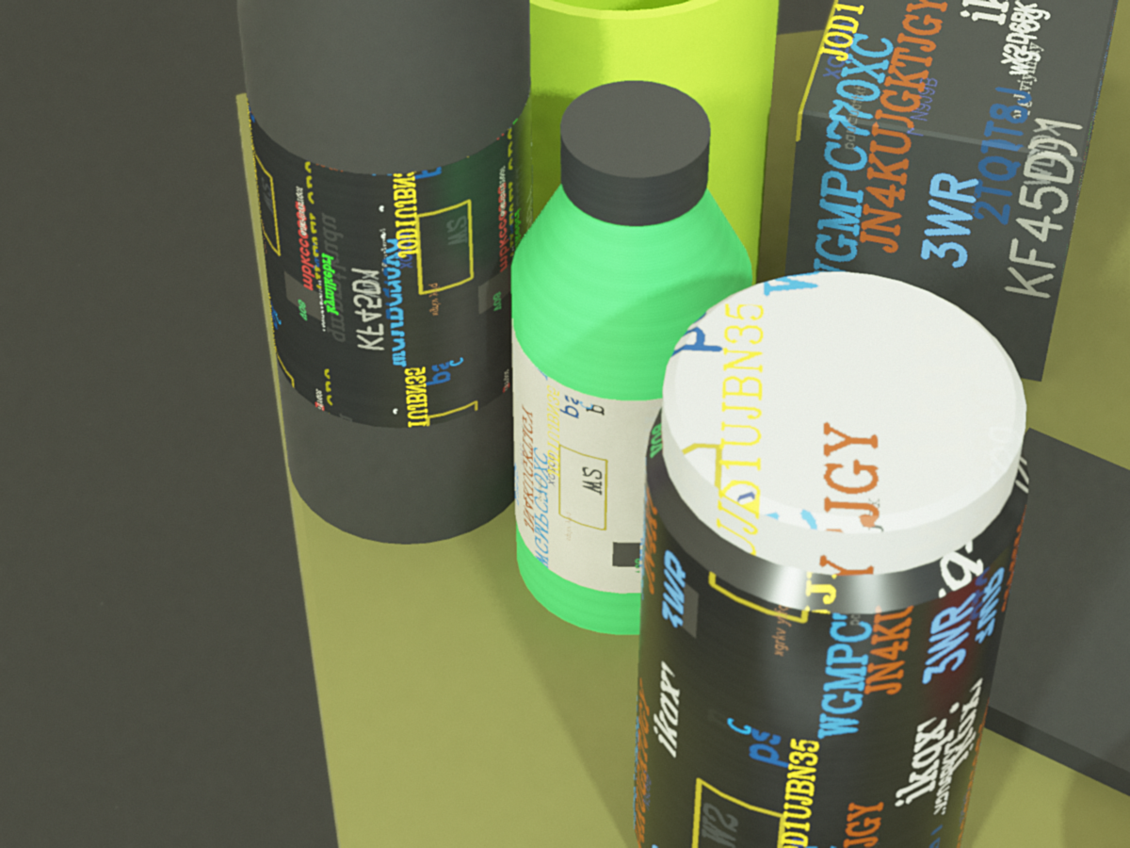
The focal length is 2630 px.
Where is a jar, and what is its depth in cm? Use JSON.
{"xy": [824, 568], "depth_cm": 45.2}
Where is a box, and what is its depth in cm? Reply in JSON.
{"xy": [952, 153], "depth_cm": 61.1}
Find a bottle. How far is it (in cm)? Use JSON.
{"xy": [608, 336], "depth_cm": 53.4}
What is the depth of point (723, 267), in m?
0.54
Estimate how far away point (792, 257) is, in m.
0.65
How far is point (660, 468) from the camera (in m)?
0.47
